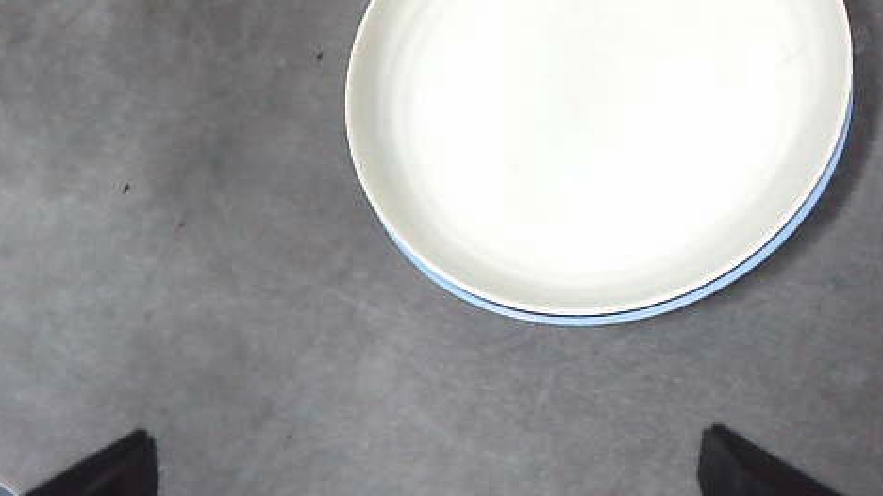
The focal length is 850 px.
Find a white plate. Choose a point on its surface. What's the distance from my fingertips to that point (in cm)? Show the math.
Where the fingertips would meet: at (435, 456), depth ≈ 12.3 cm
White plate: at (602, 76), depth ≈ 38.1 cm
Forward = object depth − fingertip depth = 38.1 − 12.3 = 25.8 cm
Right of the fingertips ≈ 7.7 cm
Down from the fingertips ≈ -10.8 cm
Straight-line distance = √(forward² + right² + down²) = √(25.8² + 7.7² + (-10.8)²) = 29.0 cm
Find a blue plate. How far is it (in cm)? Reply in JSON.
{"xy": [623, 315], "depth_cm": 32.4}
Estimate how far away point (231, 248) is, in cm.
40.9
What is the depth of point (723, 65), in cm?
36.5
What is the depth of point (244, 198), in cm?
41.7
